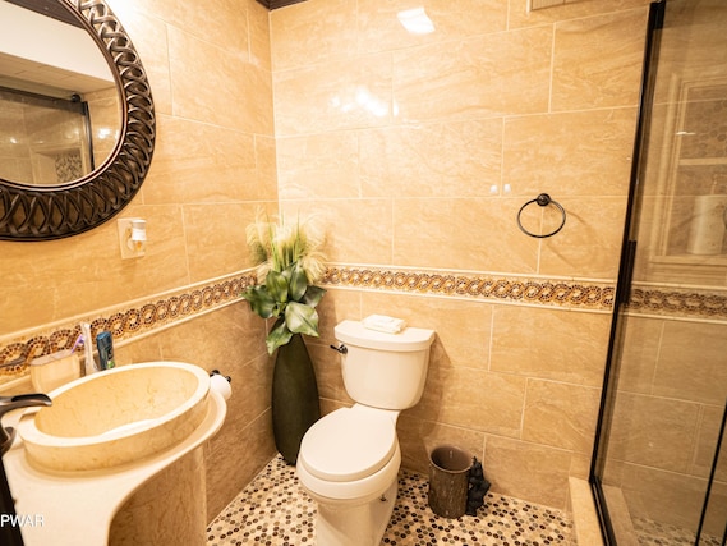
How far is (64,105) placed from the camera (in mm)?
1090

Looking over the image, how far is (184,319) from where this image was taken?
4.96 ft

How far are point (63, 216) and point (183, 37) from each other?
2.69 ft

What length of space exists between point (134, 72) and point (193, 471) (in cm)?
125

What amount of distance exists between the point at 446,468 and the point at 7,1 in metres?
2.25

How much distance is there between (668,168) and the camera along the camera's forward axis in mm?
1282

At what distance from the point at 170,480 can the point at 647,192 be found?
5.75ft

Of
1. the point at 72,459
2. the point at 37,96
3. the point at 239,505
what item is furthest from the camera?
the point at 239,505

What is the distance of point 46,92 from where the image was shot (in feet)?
3.44

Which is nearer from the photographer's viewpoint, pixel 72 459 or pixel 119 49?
pixel 72 459

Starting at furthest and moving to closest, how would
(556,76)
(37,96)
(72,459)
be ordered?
1. (556,76)
2. (37,96)
3. (72,459)

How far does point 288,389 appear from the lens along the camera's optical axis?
1890 mm

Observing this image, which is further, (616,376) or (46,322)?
(616,376)

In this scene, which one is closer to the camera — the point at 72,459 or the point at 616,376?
the point at 72,459

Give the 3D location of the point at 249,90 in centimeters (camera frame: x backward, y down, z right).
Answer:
(-177, -85, -53)

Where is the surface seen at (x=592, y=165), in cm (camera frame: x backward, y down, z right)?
(-146, -41, 87)

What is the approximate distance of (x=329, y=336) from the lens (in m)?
2.02

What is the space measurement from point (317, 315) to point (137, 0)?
4.53ft

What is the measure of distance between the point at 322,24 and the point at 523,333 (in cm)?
166

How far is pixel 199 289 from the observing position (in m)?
1.58

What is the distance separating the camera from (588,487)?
163 cm

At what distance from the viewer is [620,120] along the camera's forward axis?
1.40m

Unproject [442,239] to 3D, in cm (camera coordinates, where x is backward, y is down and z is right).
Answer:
(-171, -15, 36)
